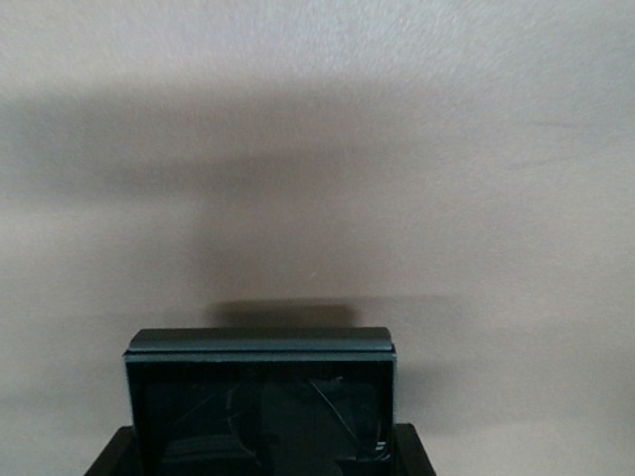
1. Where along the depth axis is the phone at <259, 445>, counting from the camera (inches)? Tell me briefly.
Its depth is about 5.2 in.
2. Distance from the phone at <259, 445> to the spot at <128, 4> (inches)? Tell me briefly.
4.8 in
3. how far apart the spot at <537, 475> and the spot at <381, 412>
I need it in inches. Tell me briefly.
approx 3.7 in
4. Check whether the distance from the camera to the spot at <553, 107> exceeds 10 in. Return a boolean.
False
